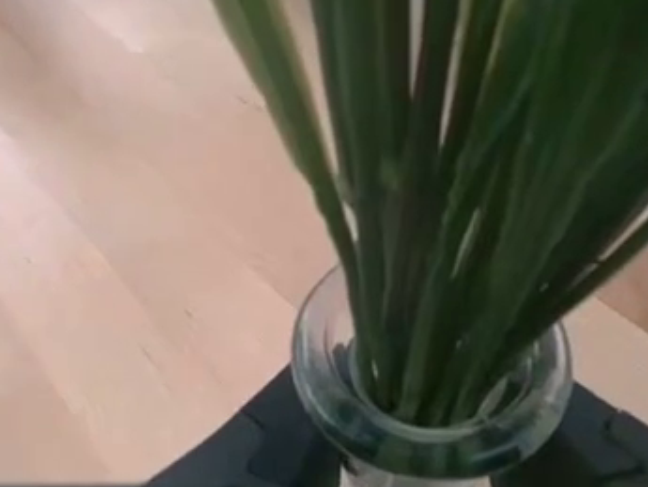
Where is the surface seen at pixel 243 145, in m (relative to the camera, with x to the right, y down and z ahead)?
(-0.043, -0.052, 0.328)

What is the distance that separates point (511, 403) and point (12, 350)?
24.1 centimetres

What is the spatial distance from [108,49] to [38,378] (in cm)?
24.1

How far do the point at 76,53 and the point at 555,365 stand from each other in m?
0.405

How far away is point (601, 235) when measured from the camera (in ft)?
0.204

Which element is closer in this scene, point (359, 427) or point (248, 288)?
point (359, 427)

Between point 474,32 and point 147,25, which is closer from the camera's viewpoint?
point 474,32

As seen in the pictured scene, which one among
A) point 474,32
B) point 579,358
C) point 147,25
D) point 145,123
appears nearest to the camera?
point 474,32

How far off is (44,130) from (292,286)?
19.2 centimetres

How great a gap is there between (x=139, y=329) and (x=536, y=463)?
8.38 inches

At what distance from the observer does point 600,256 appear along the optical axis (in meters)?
0.064

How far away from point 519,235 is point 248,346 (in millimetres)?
197

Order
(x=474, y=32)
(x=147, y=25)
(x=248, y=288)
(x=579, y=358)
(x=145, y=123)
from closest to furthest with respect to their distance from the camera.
(x=474, y=32), (x=579, y=358), (x=248, y=288), (x=145, y=123), (x=147, y=25)

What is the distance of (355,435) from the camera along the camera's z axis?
0.251 feet

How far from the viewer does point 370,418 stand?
77 mm

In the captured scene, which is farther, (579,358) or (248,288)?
(248,288)

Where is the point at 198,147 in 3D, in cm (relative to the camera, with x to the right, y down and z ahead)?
(-6.8, -5.1, 33.2)

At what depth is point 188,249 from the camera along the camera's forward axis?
28.5cm

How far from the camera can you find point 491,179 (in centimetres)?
6.1

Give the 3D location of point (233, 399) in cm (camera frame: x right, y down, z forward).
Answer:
(-3.5, 6.0, 23.2)

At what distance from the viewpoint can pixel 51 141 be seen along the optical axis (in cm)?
34.7

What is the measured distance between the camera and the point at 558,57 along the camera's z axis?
0.052 meters

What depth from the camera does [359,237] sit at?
2.77 inches
